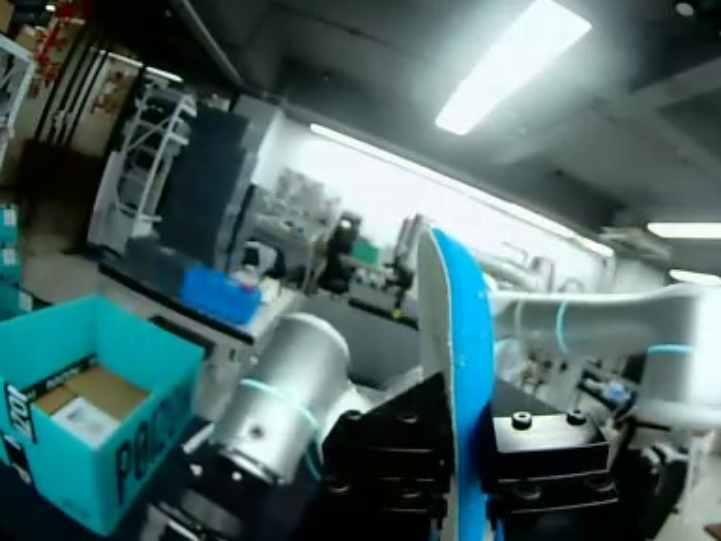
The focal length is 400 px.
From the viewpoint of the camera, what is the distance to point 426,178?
186.38 inches

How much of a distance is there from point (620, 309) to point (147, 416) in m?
0.687

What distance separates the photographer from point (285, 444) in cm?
37.6

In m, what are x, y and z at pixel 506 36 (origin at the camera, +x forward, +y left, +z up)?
(1.764, -0.729, 1.272)

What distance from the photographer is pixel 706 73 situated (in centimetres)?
136.0

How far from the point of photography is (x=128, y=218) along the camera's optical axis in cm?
370.9

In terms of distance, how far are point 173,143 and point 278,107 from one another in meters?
1.576

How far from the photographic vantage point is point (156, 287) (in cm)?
156.7

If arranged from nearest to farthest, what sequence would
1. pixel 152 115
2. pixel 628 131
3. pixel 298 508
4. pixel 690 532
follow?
pixel 298 508 < pixel 690 532 < pixel 628 131 < pixel 152 115

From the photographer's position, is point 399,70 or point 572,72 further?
point 399,70

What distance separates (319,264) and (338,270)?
20.4 centimetres

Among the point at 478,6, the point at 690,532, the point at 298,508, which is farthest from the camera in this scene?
the point at 478,6

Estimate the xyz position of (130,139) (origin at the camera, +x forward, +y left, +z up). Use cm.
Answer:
(373.0, 268.4, 132.9)

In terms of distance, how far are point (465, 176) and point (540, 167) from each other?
38.50 inches

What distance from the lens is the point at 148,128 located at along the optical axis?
3.717m

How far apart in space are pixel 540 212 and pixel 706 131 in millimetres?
2371

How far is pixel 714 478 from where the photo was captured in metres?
2.119

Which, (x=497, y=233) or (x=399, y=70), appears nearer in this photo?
(x=399, y=70)

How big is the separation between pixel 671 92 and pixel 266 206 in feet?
14.103

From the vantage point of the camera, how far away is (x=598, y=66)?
86.72 inches

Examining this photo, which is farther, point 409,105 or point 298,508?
point 409,105

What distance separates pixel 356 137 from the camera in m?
4.614

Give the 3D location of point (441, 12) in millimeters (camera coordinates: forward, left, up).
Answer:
(2460, -498, 1922)
